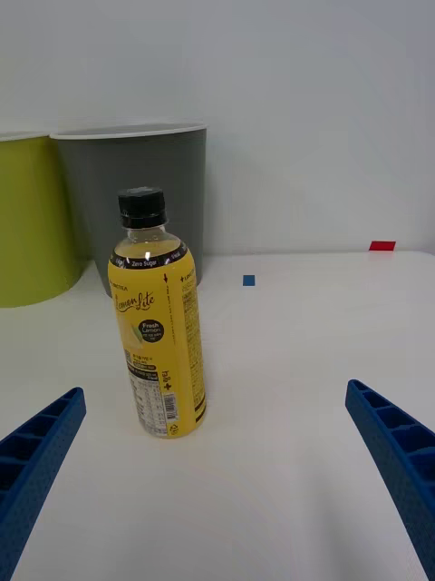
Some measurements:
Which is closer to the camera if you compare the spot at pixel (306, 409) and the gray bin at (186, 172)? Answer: I'd say the spot at pixel (306, 409).
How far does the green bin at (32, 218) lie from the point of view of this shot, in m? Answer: I'd estimate 0.477m.
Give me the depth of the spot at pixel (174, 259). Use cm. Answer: It's roughly 23.8cm from the lens.
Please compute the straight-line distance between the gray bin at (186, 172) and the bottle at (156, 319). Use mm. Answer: roughly 261mm
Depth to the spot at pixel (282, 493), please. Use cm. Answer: Close to 25.8cm.
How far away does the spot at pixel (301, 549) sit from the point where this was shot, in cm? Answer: I'd say 22.4cm.
